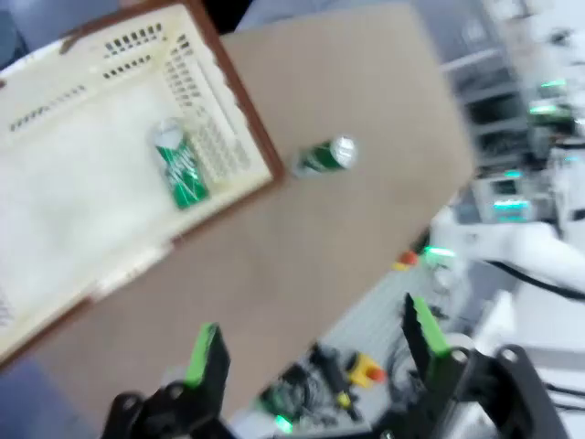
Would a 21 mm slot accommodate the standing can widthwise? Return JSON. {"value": false}
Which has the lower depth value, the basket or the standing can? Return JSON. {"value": "basket"}
